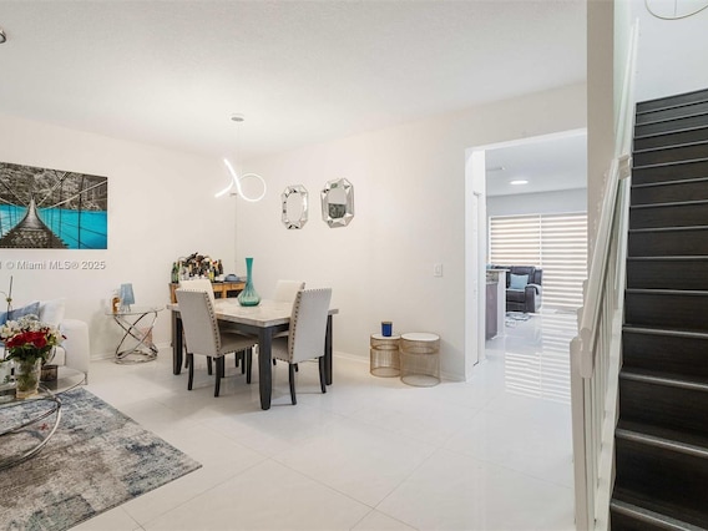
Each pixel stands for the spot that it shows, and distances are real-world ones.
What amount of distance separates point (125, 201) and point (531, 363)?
17.4 feet

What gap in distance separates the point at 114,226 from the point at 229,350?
8.69 feet

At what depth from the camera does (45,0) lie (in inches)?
88.4

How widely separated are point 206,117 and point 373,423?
3390mm

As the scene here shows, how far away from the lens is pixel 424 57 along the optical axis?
2936mm

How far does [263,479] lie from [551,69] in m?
3.52

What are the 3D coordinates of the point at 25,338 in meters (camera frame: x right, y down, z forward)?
(-2.02, 0.45, 2.41)

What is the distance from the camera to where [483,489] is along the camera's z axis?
214 cm

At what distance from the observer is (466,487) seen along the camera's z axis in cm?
215

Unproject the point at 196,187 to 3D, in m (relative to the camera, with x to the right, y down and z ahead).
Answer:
(-2.28, -1.13, 5.71)

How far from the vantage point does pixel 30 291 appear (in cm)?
421

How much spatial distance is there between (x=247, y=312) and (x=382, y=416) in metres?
1.49

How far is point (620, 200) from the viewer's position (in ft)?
6.74

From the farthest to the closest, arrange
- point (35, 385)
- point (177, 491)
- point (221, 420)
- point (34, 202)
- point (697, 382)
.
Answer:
point (34, 202) → point (221, 420) → point (35, 385) → point (177, 491) → point (697, 382)

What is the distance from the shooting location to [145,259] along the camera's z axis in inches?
203

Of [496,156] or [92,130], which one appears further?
[496,156]

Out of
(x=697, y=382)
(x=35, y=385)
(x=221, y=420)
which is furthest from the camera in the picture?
(x=221, y=420)

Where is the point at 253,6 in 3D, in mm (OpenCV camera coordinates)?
(-591, -1519, 2329)

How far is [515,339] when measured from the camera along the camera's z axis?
19.7 feet

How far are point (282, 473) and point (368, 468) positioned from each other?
0.50m

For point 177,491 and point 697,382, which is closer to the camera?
point 697,382

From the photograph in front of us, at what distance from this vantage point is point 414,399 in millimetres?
3483

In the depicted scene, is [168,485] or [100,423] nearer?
[168,485]
